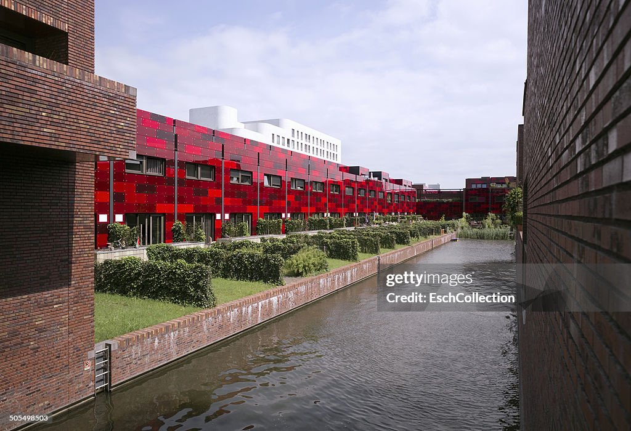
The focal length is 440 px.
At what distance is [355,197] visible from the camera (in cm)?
5994

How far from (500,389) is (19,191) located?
9.87 meters

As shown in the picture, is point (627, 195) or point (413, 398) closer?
point (627, 195)

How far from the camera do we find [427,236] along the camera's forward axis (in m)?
47.4

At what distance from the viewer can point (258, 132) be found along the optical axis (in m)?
79.1

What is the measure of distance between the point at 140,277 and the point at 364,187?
2068 inches

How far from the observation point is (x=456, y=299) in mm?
18500

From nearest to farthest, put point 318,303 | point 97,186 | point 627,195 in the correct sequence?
point 627,195 → point 318,303 → point 97,186

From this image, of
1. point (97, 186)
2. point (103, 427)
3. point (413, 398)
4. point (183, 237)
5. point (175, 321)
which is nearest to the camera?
point (103, 427)

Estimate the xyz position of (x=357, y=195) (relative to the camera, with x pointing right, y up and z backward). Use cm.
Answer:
(577, 278, -6069)

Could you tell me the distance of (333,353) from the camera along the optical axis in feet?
37.4

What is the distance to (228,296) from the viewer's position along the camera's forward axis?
539 inches

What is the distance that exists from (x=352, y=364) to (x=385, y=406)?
225 cm

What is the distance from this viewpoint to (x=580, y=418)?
6.00 ft

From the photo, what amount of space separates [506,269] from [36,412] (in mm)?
25694

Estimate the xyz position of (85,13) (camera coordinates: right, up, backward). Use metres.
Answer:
(-4.34, 3.83, -8.28)

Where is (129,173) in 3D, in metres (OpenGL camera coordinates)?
(-9.89, 2.24, -23.22)

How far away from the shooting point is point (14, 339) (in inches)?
277

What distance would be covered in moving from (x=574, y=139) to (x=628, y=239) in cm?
139

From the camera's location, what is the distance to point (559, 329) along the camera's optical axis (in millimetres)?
2680

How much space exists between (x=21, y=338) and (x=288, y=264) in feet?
39.4

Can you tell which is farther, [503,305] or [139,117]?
[139,117]

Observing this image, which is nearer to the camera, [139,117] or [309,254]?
[309,254]
